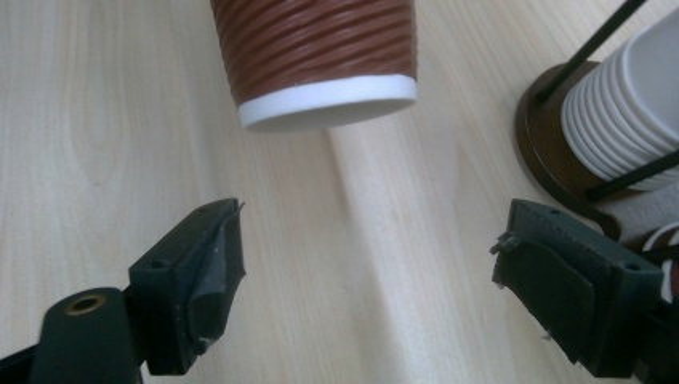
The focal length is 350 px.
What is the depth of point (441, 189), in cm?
19.6
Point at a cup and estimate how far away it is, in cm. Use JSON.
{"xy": [316, 48], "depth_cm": 9.1}
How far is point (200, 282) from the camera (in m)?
0.071
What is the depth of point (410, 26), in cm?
10.2
